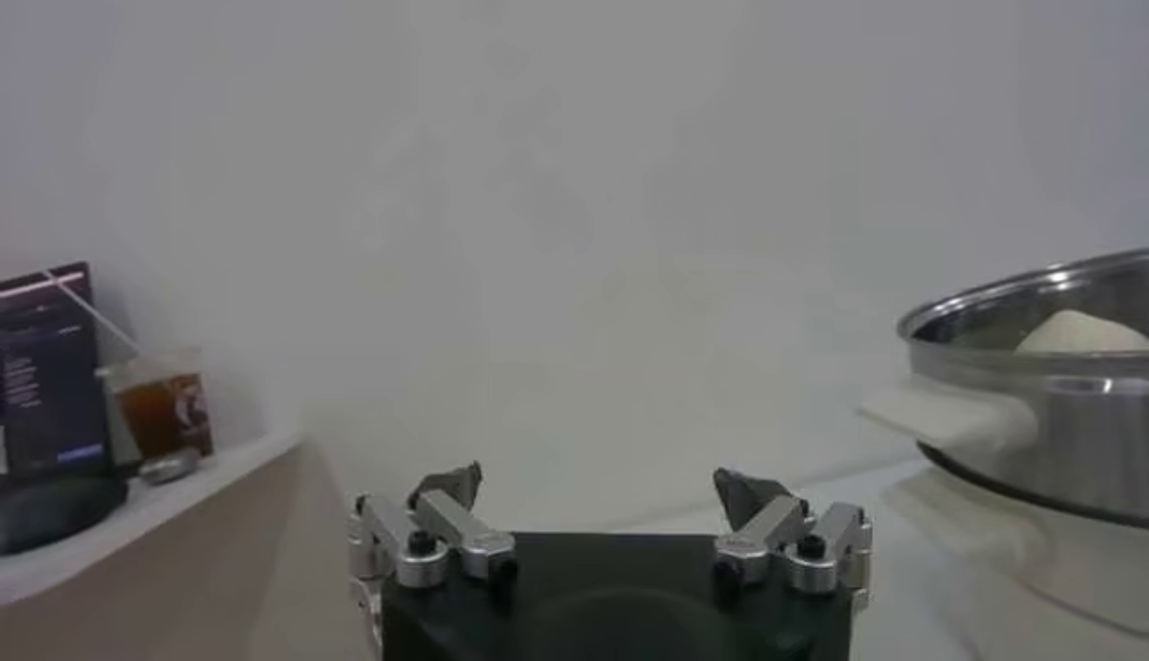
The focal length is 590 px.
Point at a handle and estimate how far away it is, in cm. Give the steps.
Location: (952, 415)
Endpoints: (872, 399), (1035, 435)
Size in pixels = √((1035 - 872)² + (435 - 399)²) = 167 px
Actual size ≈ 8.3 cm
Distance from the camera = focal length · actual size / size in pixels = 590 · 8.3 / 167 = 29.3 cm
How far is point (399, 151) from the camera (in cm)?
67.2
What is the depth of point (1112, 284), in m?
0.406
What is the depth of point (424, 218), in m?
0.681
